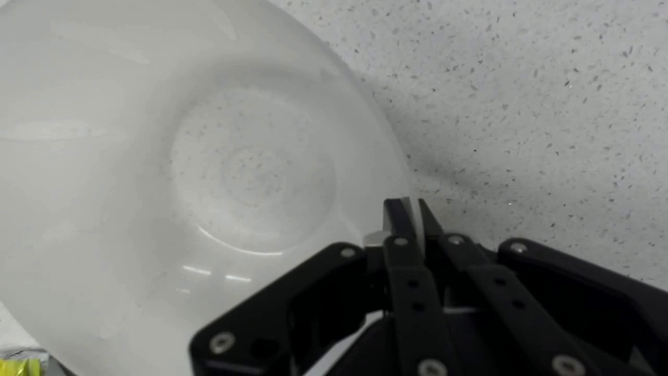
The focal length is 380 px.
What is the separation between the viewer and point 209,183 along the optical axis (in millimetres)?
241

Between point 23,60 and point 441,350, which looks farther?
point 23,60

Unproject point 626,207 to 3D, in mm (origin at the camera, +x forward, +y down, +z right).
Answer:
(228, 14, 173)

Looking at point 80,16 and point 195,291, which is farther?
point 195,291

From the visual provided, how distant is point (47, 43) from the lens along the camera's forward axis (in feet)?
0.537

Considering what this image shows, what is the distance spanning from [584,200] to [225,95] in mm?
220

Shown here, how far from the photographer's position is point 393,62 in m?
0.210

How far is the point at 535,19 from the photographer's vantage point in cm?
19.7

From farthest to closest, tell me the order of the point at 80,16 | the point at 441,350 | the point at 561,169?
the point at 561,169 > the point at 80,16 > the point at 441,350

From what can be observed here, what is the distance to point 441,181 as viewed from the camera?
0.232 m

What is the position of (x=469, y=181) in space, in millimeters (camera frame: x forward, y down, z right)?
(230, -1, 80)

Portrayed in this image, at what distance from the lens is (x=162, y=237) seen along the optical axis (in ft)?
0.786

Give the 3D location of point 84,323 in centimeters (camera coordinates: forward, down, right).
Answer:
(20.7, 7.6, -13.8)

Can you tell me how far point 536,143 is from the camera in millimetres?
219

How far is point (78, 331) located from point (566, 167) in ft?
0.943

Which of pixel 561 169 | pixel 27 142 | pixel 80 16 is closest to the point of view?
pixel 80 16

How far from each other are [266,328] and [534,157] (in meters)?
0.194

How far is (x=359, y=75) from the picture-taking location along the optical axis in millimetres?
214

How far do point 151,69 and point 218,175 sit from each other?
0.073 meters

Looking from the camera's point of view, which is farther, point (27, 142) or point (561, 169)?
point (561, 169)

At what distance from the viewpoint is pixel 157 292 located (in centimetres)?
23.1

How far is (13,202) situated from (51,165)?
0.024m

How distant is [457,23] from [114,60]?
17.2 cm
